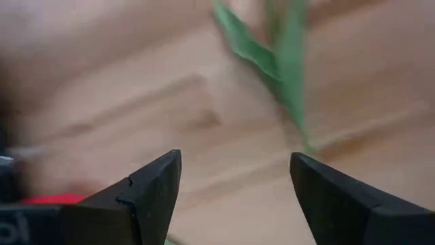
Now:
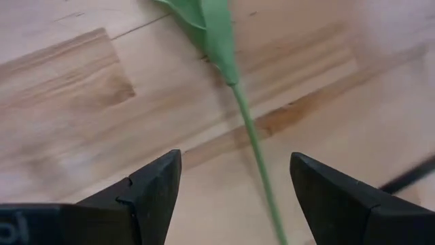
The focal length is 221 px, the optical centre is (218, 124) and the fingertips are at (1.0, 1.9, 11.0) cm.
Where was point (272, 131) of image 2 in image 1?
[328, 158]
